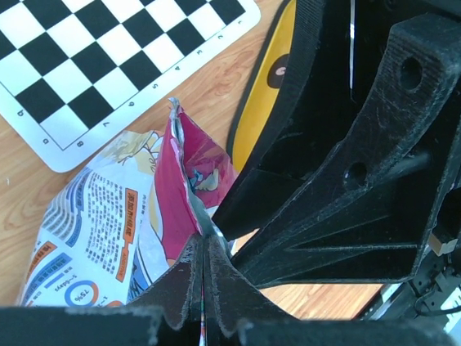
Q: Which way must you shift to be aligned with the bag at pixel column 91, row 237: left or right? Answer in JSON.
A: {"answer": "left"}
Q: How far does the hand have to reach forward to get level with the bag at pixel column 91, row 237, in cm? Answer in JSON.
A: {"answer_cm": 6.3}
